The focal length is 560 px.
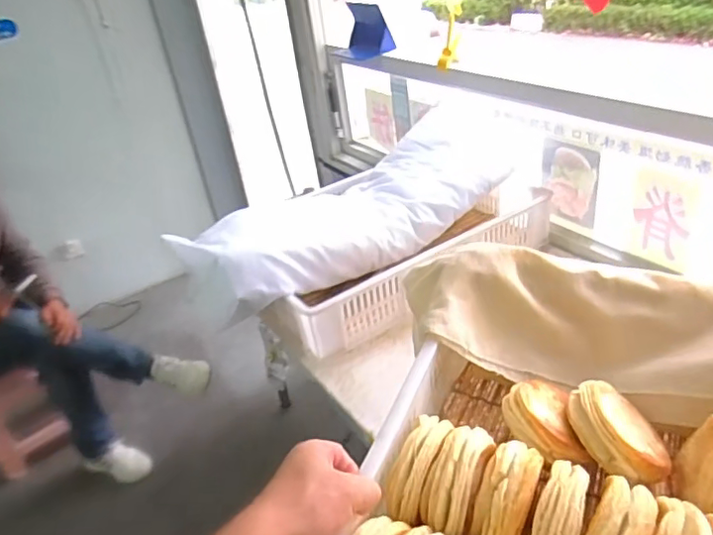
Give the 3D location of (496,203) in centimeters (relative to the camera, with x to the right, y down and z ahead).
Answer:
(33.5, -15.3, 134.9)

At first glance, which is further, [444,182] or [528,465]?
[444,182]

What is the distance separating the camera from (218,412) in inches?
89.52

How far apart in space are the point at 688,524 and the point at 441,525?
20.0cm

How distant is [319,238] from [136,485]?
1.771 m

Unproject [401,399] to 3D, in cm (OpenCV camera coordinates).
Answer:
(4.6, 13.5, 57.6)

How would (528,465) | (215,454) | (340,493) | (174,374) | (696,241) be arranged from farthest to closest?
1. (215,454)
2. (174,374)
3. (696,241)
4. (528,465)
5. (340,493)

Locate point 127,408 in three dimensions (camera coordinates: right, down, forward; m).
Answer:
(-1.058, 0.651, 2.599)

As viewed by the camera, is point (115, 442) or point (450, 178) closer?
point (450, 178)

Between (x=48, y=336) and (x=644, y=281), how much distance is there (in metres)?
1.737

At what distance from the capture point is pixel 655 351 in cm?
62.9

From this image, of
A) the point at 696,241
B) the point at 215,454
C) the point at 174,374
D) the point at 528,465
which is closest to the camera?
the point at 528,465

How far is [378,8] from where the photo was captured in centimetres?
161.6

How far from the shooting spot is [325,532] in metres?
0.421

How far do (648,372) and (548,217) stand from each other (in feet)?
2.170

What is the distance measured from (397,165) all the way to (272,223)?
362 mm

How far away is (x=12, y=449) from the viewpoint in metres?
2.425

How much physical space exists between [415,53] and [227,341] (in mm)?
1796

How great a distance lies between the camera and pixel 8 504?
2094 mm

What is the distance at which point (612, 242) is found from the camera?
1150 millimetres

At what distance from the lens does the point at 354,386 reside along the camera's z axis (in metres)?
0.963

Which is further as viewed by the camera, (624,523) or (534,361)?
(534,361)

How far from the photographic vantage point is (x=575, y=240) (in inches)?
47.91
